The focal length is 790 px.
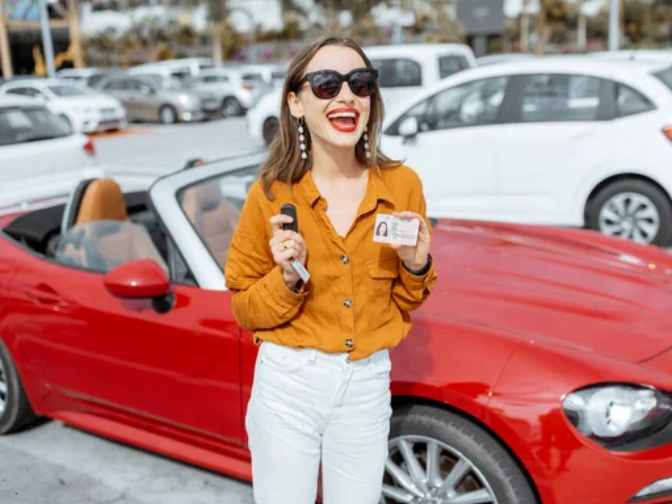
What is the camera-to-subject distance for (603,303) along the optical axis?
2.87 m

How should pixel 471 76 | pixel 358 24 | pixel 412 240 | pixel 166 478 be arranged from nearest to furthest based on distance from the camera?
pixel 412 240
pixel 166 478
pixel 471 76
pixel 358 24

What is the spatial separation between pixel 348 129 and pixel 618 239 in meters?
2.42

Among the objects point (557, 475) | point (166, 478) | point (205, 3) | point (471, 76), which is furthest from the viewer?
point (205, 3)

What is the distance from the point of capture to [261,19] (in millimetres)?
46847

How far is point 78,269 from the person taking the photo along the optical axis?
3.37 metres

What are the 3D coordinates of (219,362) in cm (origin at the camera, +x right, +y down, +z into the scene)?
(-41, 39, 281)

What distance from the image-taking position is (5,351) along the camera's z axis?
3.56m

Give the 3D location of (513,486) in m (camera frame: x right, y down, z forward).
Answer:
(0.53, 0.70, 2.35)

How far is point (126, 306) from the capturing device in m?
3.07

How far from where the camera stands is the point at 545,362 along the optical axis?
7.86ft

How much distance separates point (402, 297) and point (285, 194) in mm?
391

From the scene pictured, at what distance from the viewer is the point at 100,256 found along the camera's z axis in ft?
11.5

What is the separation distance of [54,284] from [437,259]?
5.30 feet

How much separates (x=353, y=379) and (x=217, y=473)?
156cm

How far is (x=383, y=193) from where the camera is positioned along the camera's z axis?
6.42ft

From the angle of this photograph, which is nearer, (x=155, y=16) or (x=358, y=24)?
(x=358, y=24)

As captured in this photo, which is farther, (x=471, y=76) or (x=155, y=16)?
(x=155, y=16)

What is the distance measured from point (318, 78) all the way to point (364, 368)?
2.35 feet

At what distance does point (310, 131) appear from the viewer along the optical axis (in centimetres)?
199

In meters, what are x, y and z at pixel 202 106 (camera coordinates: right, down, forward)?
(-3.58, -3.90, 21.25)

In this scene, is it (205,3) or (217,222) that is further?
(205,3)

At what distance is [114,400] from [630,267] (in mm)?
2233
